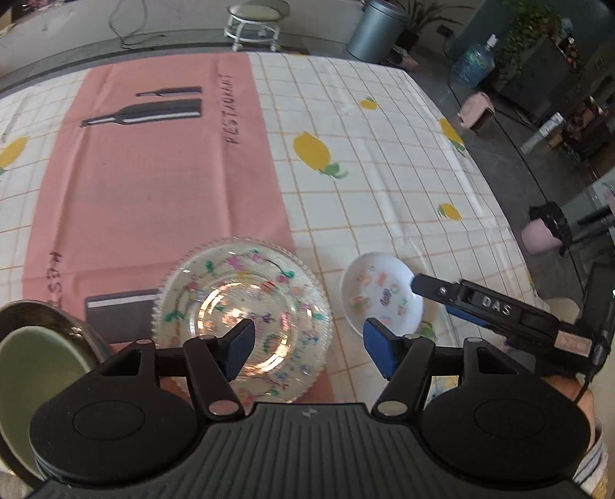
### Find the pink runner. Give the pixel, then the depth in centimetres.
(153, 184), 26.1 centimetres

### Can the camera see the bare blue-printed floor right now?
no

